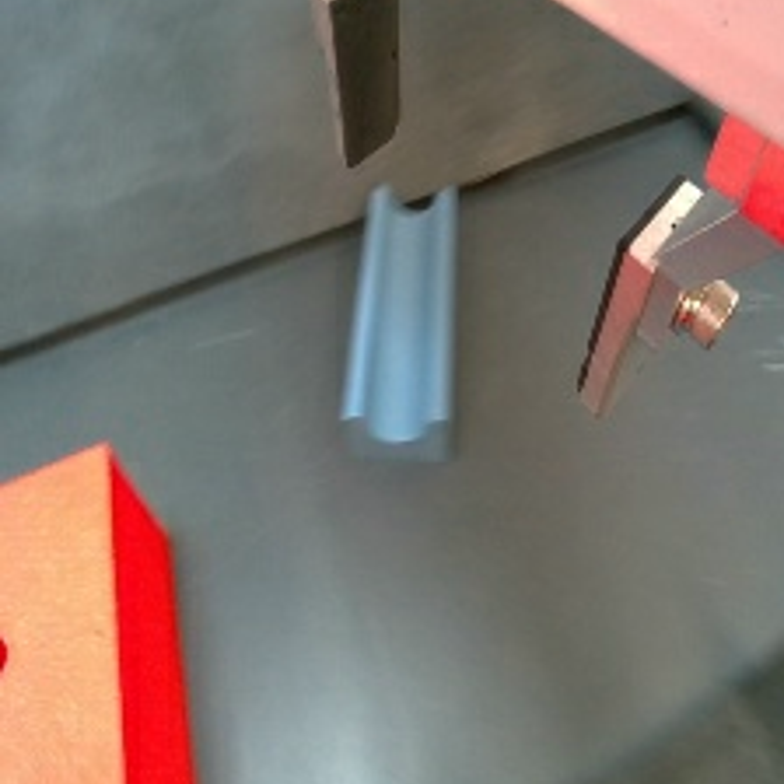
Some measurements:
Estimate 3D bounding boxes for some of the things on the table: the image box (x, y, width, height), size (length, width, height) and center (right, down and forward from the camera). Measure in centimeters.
blue grooved block: [343, 189, 115, 273], [10.0, 4.1, 2.3], [0.7, -3.1, 24.0] cm

